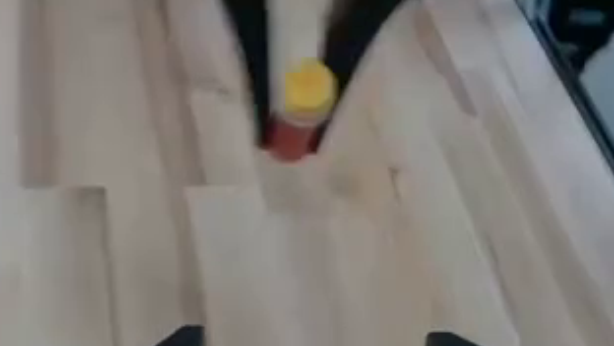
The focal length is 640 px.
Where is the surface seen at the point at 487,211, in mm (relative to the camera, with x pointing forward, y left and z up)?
(417, -114, -25)

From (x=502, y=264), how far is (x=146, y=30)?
0.269 meters

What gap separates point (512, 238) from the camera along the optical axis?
0.409 meters

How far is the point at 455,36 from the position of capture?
525mm

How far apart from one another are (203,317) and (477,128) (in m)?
0.252

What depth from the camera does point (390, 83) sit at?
0.464 m

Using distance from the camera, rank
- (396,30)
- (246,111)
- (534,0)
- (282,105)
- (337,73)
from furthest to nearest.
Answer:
(534,0)
(396,30)
(246,111)
(337,73)
(282,105)

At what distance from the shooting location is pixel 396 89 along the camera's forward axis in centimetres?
46.2

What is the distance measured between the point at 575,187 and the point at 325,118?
0.282 meters

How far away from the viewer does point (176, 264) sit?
0.322 meters

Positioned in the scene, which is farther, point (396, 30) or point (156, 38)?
point (396, 30)

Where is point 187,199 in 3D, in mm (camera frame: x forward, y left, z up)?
(349, 66, -15)

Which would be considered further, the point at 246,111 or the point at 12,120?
the point at 246,111

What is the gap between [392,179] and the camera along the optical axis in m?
0.407

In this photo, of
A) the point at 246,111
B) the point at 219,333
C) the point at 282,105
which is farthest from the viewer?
the point at 246,111

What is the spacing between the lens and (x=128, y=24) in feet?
1.368

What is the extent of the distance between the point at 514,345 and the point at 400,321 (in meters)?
0.069

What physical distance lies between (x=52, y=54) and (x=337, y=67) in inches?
8.71

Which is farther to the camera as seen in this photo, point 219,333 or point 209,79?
point 209,79

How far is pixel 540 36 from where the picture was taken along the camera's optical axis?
1.846ft

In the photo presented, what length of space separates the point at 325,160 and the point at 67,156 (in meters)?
0.153

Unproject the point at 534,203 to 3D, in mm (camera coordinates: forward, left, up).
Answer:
(435, -150, -21)

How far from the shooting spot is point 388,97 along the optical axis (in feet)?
1.492
